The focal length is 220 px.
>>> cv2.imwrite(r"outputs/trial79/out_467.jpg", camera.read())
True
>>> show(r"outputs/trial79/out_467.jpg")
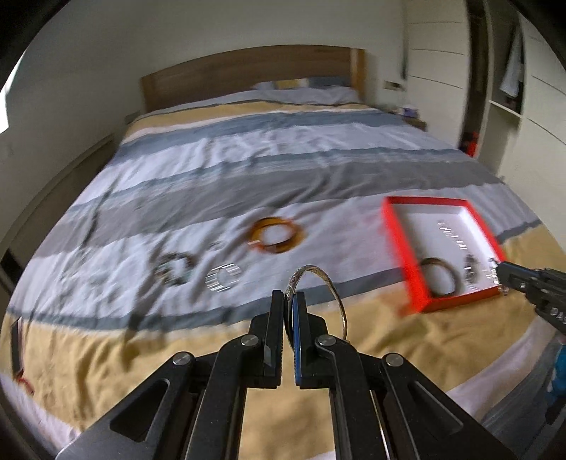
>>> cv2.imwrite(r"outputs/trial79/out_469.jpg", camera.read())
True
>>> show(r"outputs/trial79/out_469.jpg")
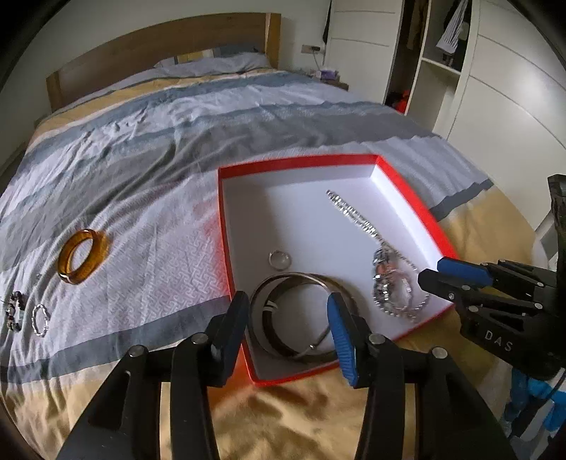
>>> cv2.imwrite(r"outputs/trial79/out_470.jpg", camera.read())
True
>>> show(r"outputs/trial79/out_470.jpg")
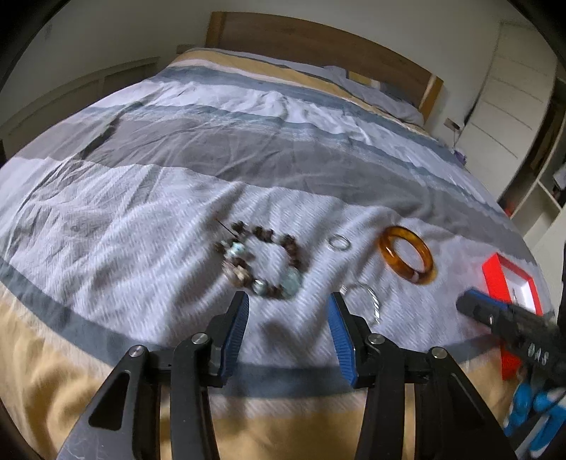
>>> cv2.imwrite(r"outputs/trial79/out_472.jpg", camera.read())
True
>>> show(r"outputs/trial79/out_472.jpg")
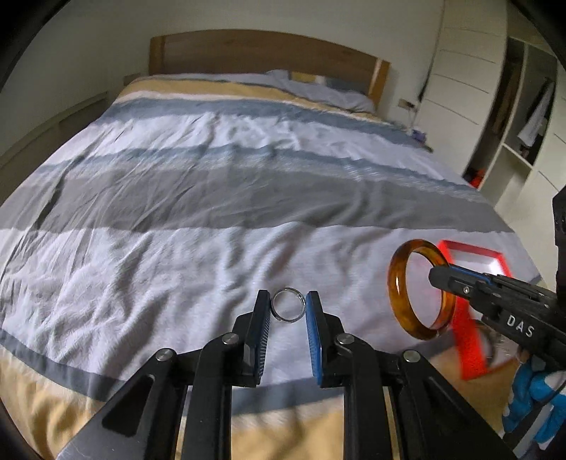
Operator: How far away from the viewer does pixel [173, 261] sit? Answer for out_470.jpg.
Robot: about 14.4cm
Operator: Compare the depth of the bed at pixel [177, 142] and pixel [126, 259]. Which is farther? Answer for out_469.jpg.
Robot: the bed at pixel [177, 142]
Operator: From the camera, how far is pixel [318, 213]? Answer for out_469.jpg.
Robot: about 23.4cm
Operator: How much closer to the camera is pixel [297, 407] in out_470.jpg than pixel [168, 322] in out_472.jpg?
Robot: 5.6cm
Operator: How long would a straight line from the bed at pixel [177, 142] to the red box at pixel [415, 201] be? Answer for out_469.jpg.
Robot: about 39.6cm
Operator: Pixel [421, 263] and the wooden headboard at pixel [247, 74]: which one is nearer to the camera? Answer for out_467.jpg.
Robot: pixel [421, 263]
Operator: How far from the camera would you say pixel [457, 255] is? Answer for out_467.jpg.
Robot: about 29.2cm
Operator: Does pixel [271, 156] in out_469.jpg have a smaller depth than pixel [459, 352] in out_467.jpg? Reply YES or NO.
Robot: NO
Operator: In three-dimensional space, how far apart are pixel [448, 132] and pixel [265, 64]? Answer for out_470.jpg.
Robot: about 171.8cm
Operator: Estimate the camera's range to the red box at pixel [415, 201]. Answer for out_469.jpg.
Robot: about 21.4cm
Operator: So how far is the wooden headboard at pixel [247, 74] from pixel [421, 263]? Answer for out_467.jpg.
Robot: about 172.7cm
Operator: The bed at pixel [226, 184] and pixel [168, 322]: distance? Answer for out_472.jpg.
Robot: about 22.6cm
